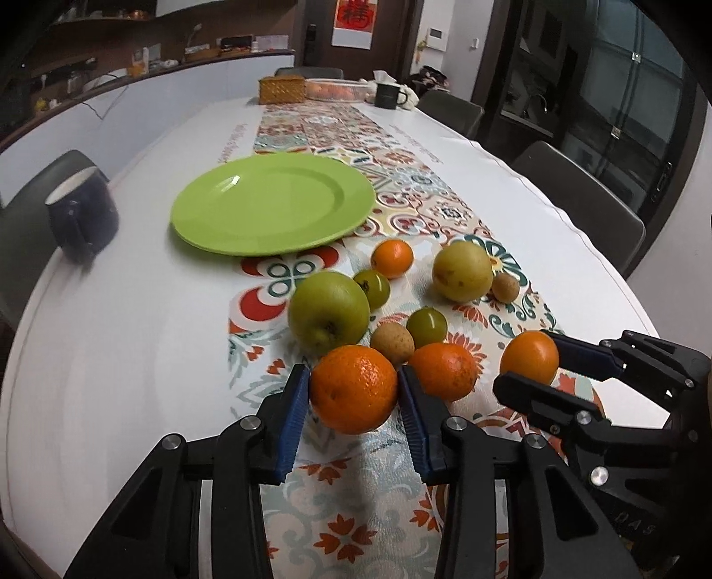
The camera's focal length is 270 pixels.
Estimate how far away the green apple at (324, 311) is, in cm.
15.1
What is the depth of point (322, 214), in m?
0.263
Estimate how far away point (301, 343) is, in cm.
15.3
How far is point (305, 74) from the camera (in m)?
1.015
